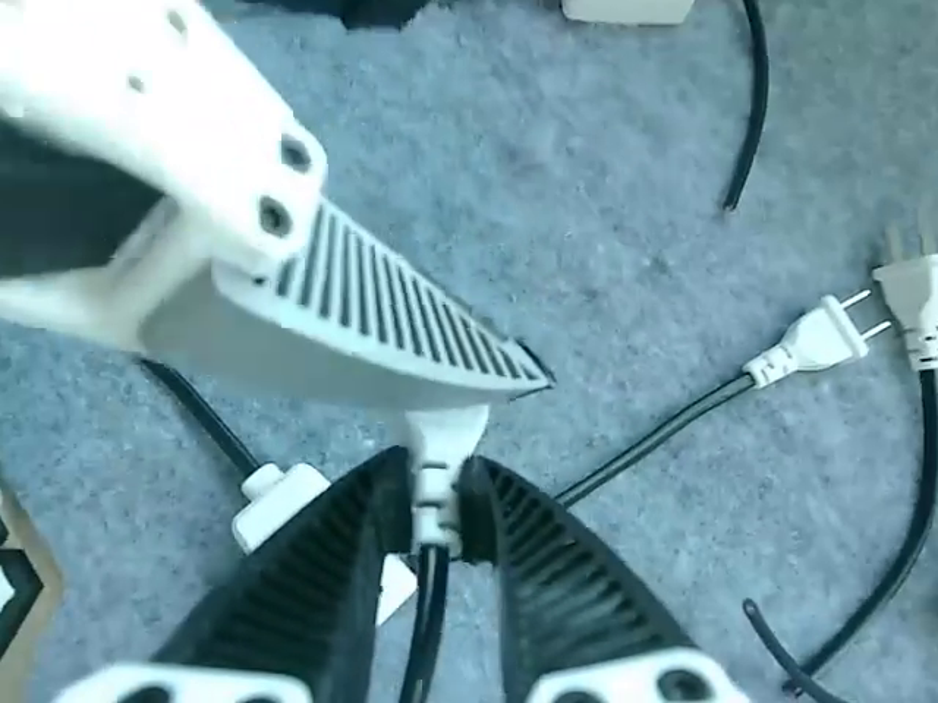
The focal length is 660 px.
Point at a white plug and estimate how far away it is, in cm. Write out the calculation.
Location: (822, 340)
Opposite edges: (797, 321), (836, 366)
Size in pixels = √((836 − 797)² + (366 − 321)²) = 60 px
Actual size ≈ 1.9 cm
Depth = focal length × actual size ÷ size in pixels = 660 × 1.9 ÷ 60 = 20.9 cm
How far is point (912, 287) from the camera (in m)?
0.23
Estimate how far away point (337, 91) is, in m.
0.23
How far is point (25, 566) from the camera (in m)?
0.19
